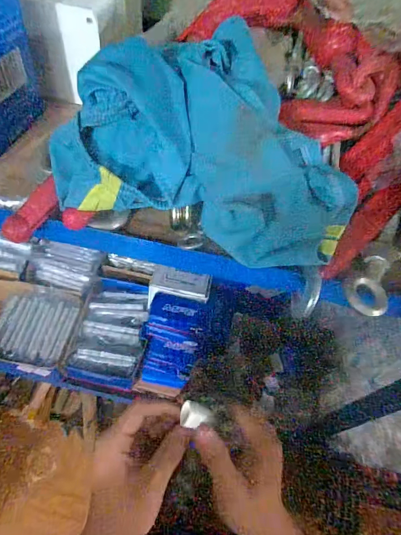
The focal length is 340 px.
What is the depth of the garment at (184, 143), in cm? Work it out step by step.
Endpoints: (53, 184), (355, 184)
Physical size ≈ 24.2 cm
Size in the image = 355 - 53 = 302 px
Distance = focal length * physical size / size in the image = 340 * 24.2 / 302 = 27.2 cm
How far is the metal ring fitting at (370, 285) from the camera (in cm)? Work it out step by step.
Endpoints: (372, 255), (372, 317)
Physical size ≈ 4.7 cm
Size in the image = 317 - 255 = 62 px
Distance = focal length * physical size / size in the image = 340 * 4.7 / 62 = 25.8 cm
